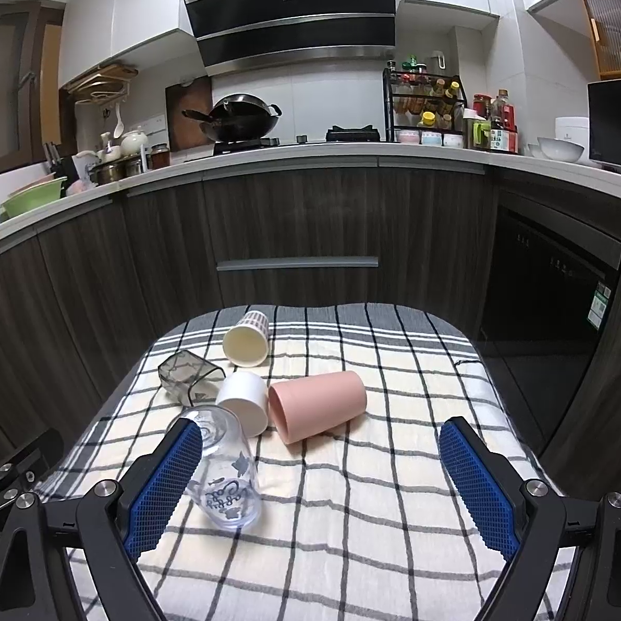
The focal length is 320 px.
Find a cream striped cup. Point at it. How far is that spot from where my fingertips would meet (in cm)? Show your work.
Where the fingertips would meet: pixel (323, 422), depth ≈ 12.9 cm
Cream striped cup: pixel (247, 338), depth ≈ 49.7 cm
Ahead = object depth − fingertip depth = 49.7 − 12.9 = 36.8 cm
Right of the fingertips ≈ -11.5 cm
Down from the fingertips ≈ -2.9 cm
Total distance = √(ahead² + right² + down²) = √(36.8² + (-11.5)² + (-2.9)²) = 38.7 cm
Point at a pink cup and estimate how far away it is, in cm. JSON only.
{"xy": [318, 404], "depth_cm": 35.8}
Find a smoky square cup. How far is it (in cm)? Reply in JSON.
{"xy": [185, 373], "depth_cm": 41.9}
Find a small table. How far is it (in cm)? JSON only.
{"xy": [466, 350], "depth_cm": 52.0}
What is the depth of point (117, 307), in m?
1.077
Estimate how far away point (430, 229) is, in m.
1.002
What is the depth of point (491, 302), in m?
1.023
